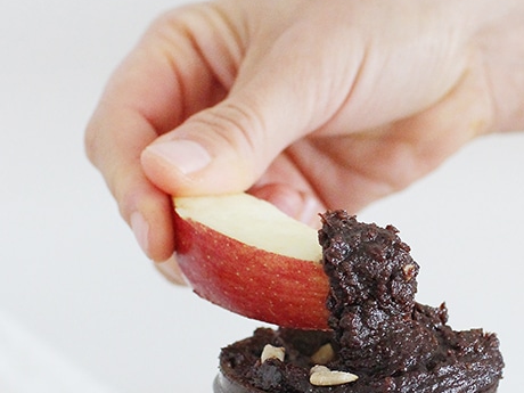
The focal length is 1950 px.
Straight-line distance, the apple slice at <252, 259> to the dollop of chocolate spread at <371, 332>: 40 millimetres.
